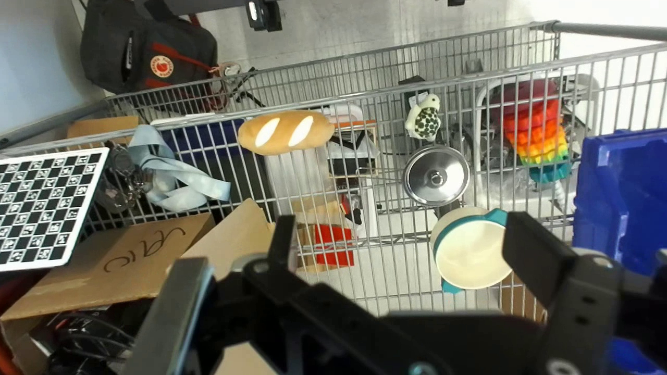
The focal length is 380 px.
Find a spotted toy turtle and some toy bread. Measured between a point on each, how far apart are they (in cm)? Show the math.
Spotted toy turtle: pixel (423, 118), depth ≈ 55.3 cm
Toy bread: pixel (285, 132), depth ≈ 54.3 cm
Gap in the image plane ≈ 19.9 cm
Depth gap = 55.3 - 54.3 = 1.0 cm
Distance = sqrt(gap in the image plane^2 + depth gap^2) = sqrt(19.9^2 + 1.0^2) = 19.9 cm
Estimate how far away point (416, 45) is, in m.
1.17
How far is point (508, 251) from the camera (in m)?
0.16
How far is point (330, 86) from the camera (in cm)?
125.4
